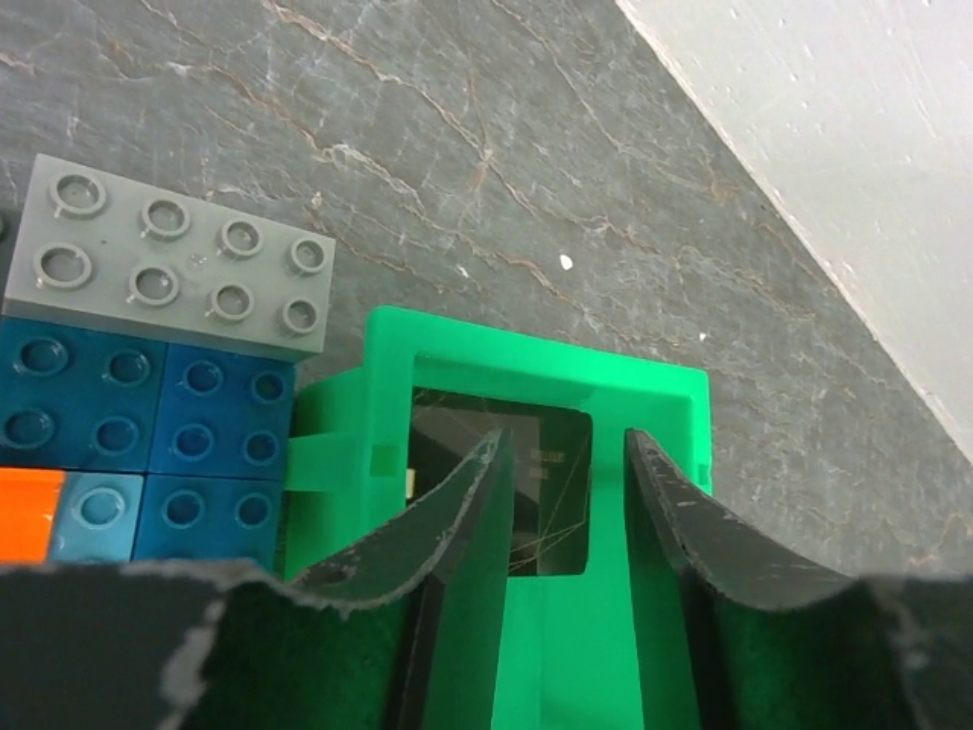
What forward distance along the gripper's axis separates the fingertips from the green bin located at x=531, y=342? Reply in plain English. The fingertips would draw level with the green bin located at x=531, y=342 after a forward move of 36 millimeters.
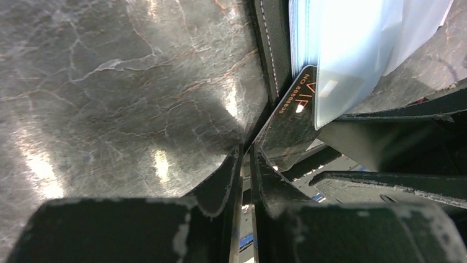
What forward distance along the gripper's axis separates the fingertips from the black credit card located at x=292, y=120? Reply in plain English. The fingertips would draw level with the black credit card located at x=292, y=120 after a forward move of 11 millimeters.
